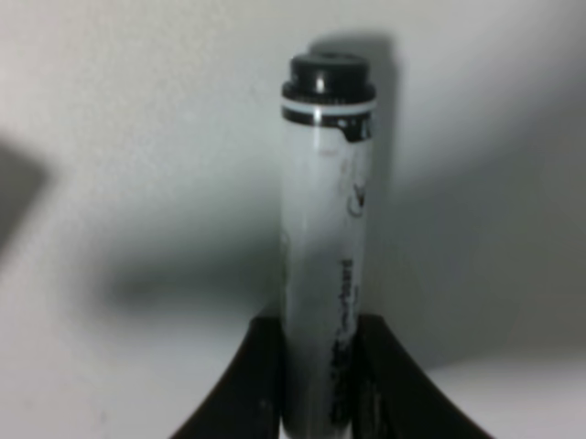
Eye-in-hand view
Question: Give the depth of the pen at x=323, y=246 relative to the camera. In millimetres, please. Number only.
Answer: 89

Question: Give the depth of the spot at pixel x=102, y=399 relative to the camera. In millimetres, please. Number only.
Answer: 92

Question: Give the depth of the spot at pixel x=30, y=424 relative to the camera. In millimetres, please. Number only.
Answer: 84

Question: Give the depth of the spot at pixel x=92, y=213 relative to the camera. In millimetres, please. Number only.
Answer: 108

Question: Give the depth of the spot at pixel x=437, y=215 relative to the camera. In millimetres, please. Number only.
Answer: 114

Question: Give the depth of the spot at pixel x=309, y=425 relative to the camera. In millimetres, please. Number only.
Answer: 102

